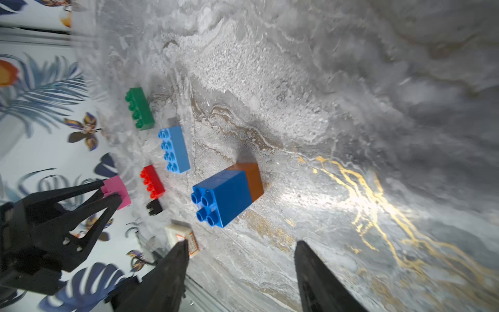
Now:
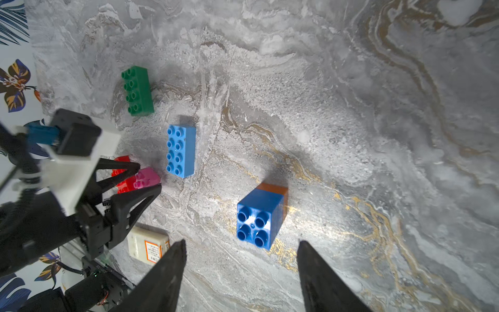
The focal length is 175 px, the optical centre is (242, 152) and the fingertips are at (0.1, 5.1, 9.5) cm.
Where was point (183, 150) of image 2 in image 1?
[172, 149]
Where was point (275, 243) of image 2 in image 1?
[263, 223]
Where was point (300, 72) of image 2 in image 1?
[232, 35]
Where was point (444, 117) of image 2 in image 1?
[393, 13]
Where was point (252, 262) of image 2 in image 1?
[251, 245]
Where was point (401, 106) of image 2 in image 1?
[336, 24]
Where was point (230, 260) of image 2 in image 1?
[235, 245]
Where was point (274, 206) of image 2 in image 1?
[222, 183]
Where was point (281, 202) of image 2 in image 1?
[239, 179]
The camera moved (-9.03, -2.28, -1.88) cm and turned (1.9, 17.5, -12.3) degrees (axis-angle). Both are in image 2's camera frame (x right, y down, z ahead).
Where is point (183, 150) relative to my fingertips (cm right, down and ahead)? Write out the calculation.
In image 1: (172, 149)
Lens distortion: small
With the camera's turn undone = (172, 149) rotated by (-1.9, -17.5, 12.3) degrees = (102, 131)
Disparity in x = 102 - 183 = -81 px
Pixels from centre = 102 - 242 = -140 px
Depth = (focal length * move right - pixels from centre * move ahead) / disparity = (175 * (-9.03) - (-140) * (-1.88)) / (-81) = (-1580.25 - 263.2) / (-81) = -1843.45 / (-81) = 22.8 cm
Right of the camera = (x - centre x) * depth / focal length = (183 - 242) * 22.8 / 175 = -7.7 cm
Down from the camera = (y - centre y) * depth / focal length = (150 - 152) * 22.8 / 175 = -0.3 cm
Offset = (right, down, depth) - fingertips = (-7.7, -0.3, 22.8) - (0.1, 5.1, 9.5) = (-7.8, -5.4, 13.3) cm
Between the fingers? no
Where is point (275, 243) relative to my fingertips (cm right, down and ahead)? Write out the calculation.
In image 1: (263, 223)
Lens distortion: small
With the camera's turn undone = (263, 223) rotated by (-1.9, -17.5, 12.3) degrees = (192, 229)
Disparity in x = 192 - 275 = -83 px
Pixels from centre = 192 - 242 = -50 px
Depth = (focal length * move right - pixels from centre * move ahead) / disparity = (175 * (-9.03) - (-50) * (-1.88)) / (-83) = (-1580.25 - 94) / (-83) = -1674.25 / (-83) = 20.2 cm
Right of the camera ~ 3.9 cm
Down from the camera ~ 9.8 cm
Offset = (right, down, depth) - fingertips = (3.9, 9.8, 20.2) - (0.1, 5.1, 9.5) = (3.8, 4.7, 10.7) cm
Between the fingers? no
